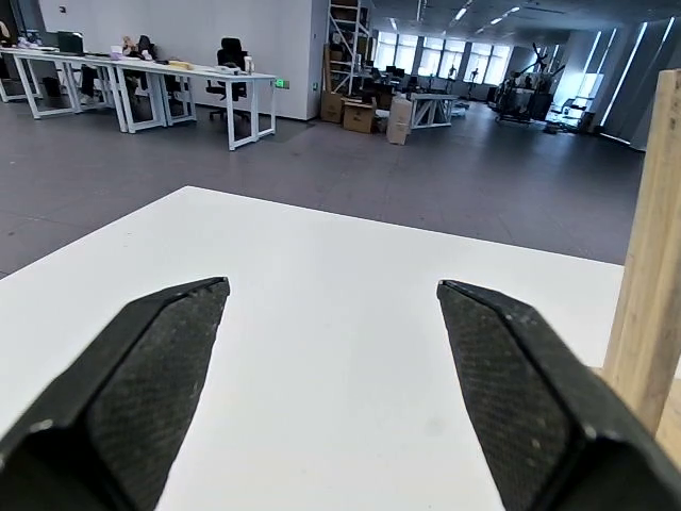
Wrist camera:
[INFO] which nearer the spot at 636,335 or the spot at 216,260: The spot at 636,335.
[INFO] the spot at 666,269 vs the spot at 198,347 farther: The spot at 666,269.
[INFO] the spot at 237,237 distance from viewpoint: 0.46 m.
